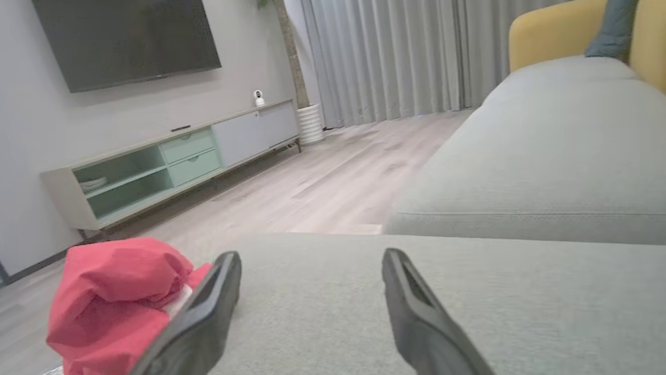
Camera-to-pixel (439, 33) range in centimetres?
356.3 cm.
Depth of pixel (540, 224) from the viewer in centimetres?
53.3 cm.
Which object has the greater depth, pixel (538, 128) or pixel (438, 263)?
Pixel (538, 128).
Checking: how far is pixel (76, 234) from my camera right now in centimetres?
203.9 cm.
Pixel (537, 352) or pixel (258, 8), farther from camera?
Pixel (258, 8).
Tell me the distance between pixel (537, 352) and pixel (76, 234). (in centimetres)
251.0 cm.
